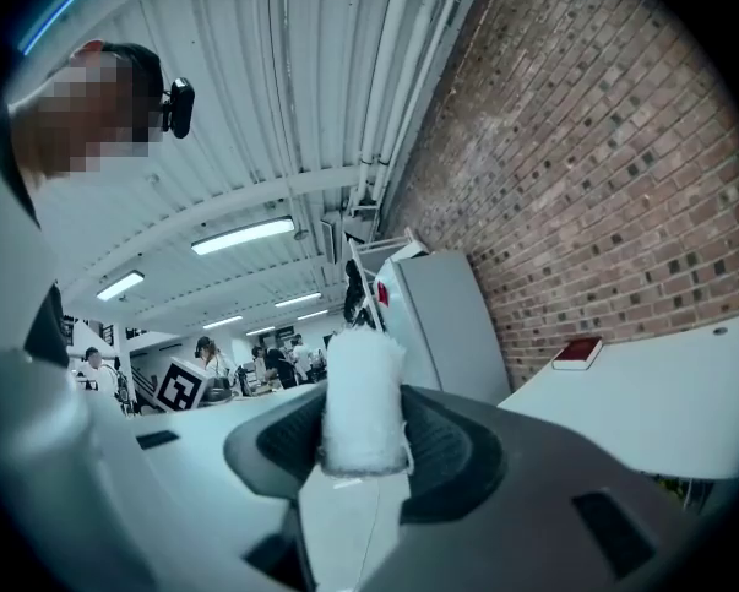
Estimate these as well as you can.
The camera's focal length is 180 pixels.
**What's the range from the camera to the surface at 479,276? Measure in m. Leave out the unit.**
1.16

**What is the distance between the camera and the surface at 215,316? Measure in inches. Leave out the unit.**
138

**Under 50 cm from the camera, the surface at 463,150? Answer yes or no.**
no

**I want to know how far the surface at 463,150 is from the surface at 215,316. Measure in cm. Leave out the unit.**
512

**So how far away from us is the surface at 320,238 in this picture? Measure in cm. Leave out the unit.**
298

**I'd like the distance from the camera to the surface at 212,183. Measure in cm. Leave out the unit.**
137

